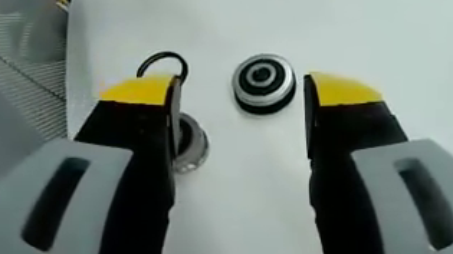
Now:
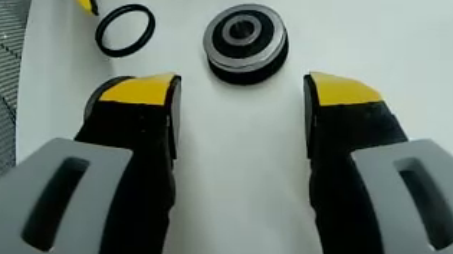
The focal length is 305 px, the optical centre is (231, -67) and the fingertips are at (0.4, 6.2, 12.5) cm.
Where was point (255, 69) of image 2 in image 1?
[271, 104]
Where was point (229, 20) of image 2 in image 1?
[251, 67]
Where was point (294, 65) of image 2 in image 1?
[300, 91]
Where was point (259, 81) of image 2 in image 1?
[274, 111]
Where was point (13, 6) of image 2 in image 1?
[48, 49]
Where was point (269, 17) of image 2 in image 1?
[282, 65]
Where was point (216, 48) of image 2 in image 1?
[241, 86]
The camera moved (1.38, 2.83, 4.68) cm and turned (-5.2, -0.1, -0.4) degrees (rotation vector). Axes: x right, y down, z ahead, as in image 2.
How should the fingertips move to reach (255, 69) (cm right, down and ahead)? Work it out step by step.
Same point in image 1: (271, 104)
Lens distortion: too large to triangulate
Depth by eye ≈ 13.4 cm
Right of the camera ≈ 1.1 cm
Down from the camera ≈ 6.5 cm
From the fingertips = (right, down, depth) - fingertips = (1.1, 6.5, 13.4) - (0.4, 6.2, 12.5) = (0.7, 0.3, 0.9) cm
Between the fingers? maybe
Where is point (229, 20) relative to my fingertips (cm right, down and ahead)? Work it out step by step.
Same point in image 1: (251, 67)
Lens distortion: large, but it mostly cancels out here
With the camera's turn undone = (251, 67) rotated by (5.2, 0.1, 0.4) degrees = (250, 35)
Shift in x = 250 - 229 = 21 px
Pixels from centre = 250 - 231 = 19 px
Depth = (focal length × move right - pixels from centre × move ahead) / shift = (305 × 1.38 - 19 × 4.68) / 21 = (420.9 - 88.92) / 21 = 331.98 / 21 = 15.8 cm
Right of the camera ≈ -0.1 cm
Down from the camera ≈ 4.7 cm
From the fingertips = (right, down, depth) - fingertips = (-0.1, 4.7, 15.8) - (0.4, 6.2, 12.5) = (-0.5, -1.5, 3.3) cm
Between the fingers? no
